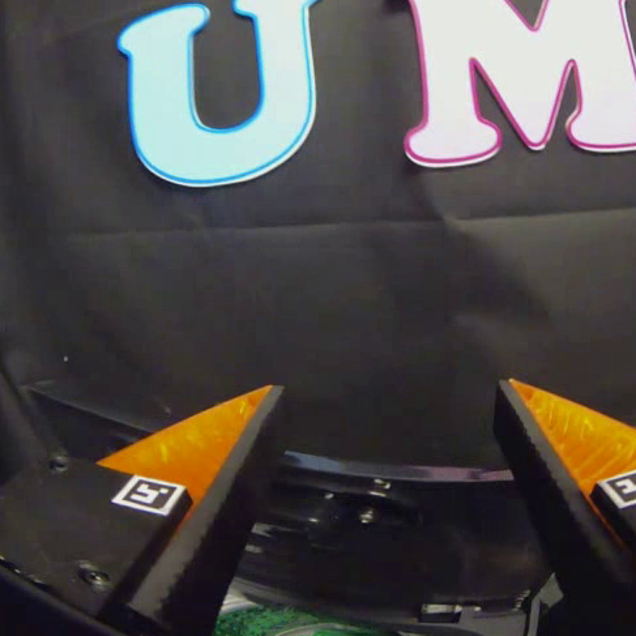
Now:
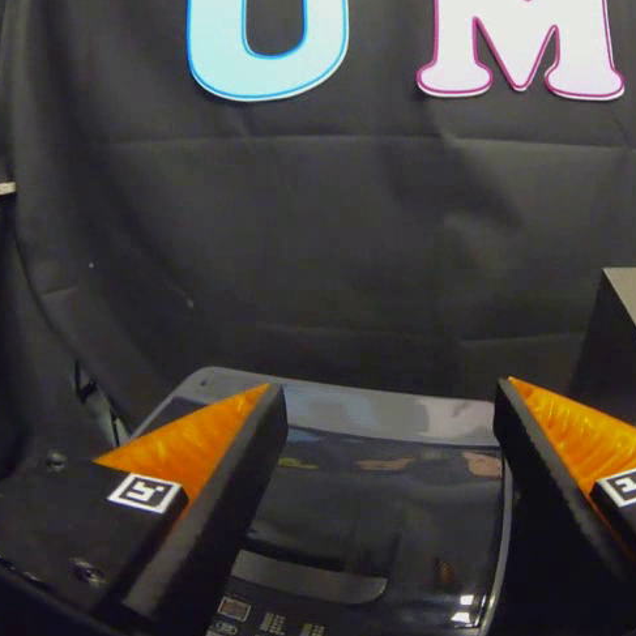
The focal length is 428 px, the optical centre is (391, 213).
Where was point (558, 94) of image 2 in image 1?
[584, 149]
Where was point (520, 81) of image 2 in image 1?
[536, 137]
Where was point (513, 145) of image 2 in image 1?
[533, 221]
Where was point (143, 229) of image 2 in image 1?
[108, 330]
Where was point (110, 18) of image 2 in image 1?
[55, 88]
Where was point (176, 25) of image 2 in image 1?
[120, 95]
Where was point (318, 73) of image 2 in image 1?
[282, 147]
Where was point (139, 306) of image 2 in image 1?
[118, 408]
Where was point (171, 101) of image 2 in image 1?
[124, 185]
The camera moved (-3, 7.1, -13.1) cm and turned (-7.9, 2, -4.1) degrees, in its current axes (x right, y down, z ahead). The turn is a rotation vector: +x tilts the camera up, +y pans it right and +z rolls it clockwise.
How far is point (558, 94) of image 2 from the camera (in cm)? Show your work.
Match in image 1: (584, 149)
Lens distortion: too large to triangulate
Depth: about 62.2 cm
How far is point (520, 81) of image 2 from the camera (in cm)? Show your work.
Match in image 1: (536, 137)
Lens distortion: too large to triangulate
Depth: about 61.9 cm
